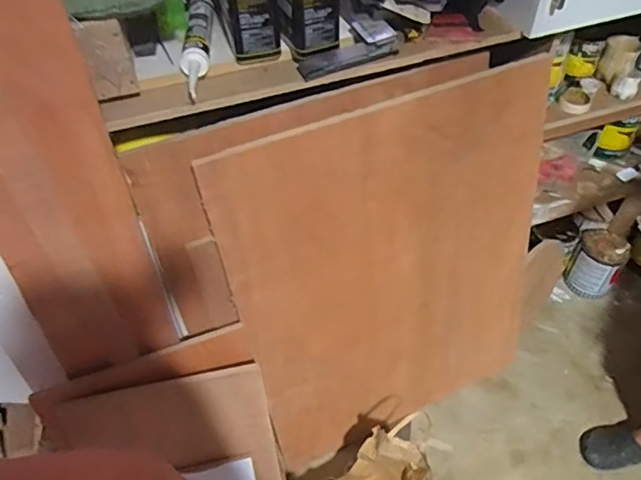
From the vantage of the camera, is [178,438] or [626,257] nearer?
[178,438]

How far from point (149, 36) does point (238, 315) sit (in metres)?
0.587

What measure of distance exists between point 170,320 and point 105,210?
288 mm

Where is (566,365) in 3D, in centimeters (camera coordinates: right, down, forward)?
(80.6, 41.2, 172.9)

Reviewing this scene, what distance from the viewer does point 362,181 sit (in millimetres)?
1083

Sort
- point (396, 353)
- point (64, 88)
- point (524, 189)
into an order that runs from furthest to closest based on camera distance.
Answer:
point (396, 353) > point (524, 189) > point (64, 88)

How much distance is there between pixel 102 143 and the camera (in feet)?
2.946

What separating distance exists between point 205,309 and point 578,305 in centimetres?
135.6

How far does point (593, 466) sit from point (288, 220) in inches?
45.62

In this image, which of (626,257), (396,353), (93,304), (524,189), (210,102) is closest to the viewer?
(210,102)

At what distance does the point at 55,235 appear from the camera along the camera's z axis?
97.5cm

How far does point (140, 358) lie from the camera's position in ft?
3.680

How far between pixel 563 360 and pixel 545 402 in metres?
0.148

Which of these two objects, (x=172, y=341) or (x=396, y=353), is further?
(x=396, y=353)

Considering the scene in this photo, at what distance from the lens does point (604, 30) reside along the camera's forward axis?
4.555 ft

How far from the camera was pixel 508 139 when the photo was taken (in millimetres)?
1171

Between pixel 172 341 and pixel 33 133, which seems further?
pixel 172 341

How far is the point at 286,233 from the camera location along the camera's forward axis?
3.584ft

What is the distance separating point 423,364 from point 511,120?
27.88 inches

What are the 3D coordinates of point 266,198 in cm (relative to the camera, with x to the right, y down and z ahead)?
(-10.3, -7.9, 101.8)

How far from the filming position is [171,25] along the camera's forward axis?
40.22 inches

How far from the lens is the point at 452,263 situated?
1314 millimetres

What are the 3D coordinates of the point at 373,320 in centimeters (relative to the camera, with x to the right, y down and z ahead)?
(13.6, 20.3, 135.0)
